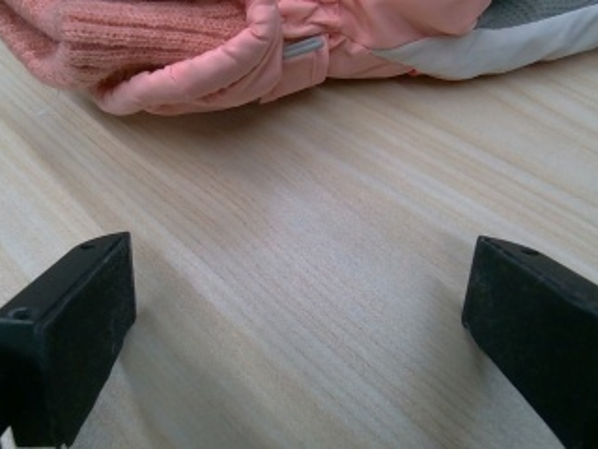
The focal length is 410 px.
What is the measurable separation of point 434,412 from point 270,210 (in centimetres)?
6.3

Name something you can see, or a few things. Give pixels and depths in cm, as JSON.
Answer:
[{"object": "pink glove cuff", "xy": [238, 47], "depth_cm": 8.4}]

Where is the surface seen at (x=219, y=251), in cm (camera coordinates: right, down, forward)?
(-2.1, 0.7, 10.7)

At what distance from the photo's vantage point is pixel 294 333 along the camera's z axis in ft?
0.32

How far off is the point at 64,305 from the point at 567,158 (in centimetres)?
14.4

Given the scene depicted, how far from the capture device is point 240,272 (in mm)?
105

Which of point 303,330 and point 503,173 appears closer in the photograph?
point 303,330

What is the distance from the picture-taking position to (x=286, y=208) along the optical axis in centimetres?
11.6

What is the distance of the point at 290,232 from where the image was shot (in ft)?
0.37

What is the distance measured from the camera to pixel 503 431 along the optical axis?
0.09m

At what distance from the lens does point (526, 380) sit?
0.07 m

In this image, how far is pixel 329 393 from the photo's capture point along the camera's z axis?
93 mm

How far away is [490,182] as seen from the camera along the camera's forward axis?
0.416 ft

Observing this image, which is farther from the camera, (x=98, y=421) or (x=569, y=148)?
(x=569, y=148)

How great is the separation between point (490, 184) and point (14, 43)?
13.8 cm

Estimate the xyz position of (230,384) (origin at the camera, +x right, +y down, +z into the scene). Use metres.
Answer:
(-0.016, 0.037, 0.092)

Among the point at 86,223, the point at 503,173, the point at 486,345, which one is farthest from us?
the point at 503,173
